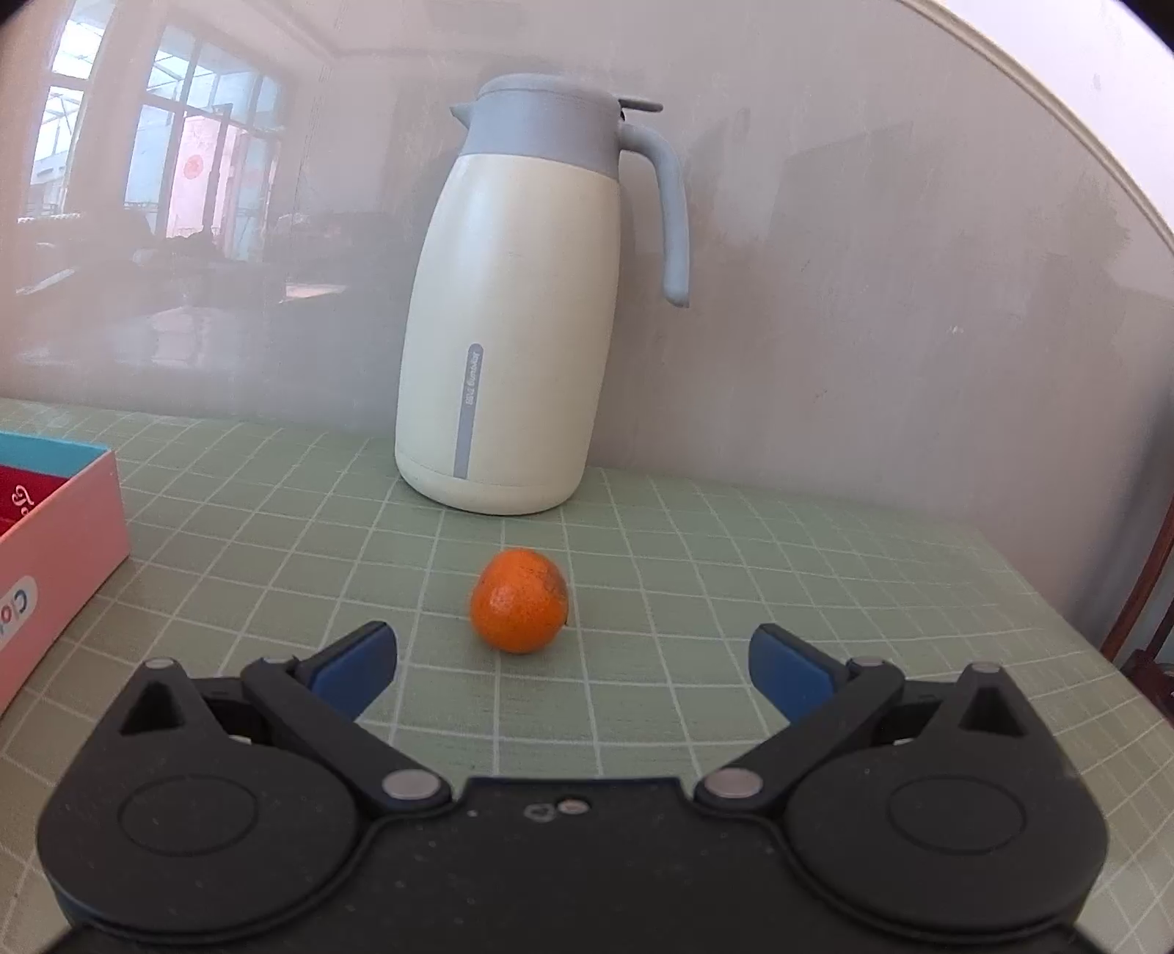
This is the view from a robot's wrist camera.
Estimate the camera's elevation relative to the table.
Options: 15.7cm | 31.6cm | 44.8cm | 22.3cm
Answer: 15.7cm
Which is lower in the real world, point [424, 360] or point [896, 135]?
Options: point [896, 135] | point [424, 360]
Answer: point [424, 360]
